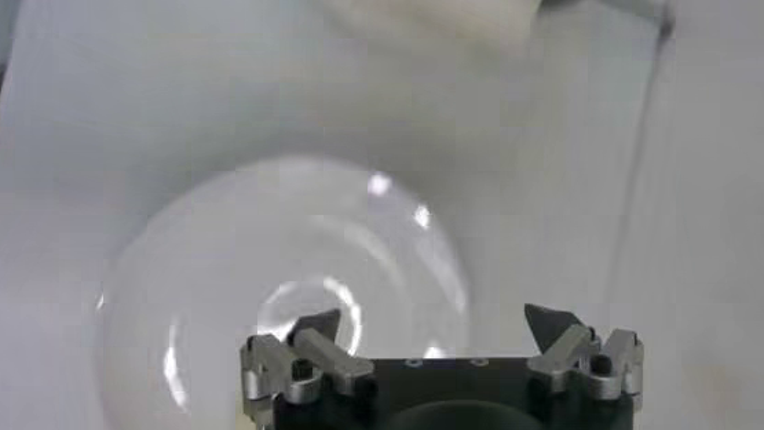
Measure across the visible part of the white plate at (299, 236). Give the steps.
Actual size ≈ 29.6 cm
Opposite edges: (99, 366), (436, 222)
Apparent size = √((436 - 99)² + (366 - 222)²) = 366 px
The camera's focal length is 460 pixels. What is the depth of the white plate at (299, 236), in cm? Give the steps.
Depth = focal length · actual size / apparent size = 460 · 29.6 / 366 = 37.2 cm
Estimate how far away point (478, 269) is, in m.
0.470
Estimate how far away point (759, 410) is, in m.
0.472
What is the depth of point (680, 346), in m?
0.487
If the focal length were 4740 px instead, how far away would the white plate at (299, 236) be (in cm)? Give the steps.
Depth = focal length · actual size / apparent size = 4740 · 29.6 / 366 = 383.3 cm
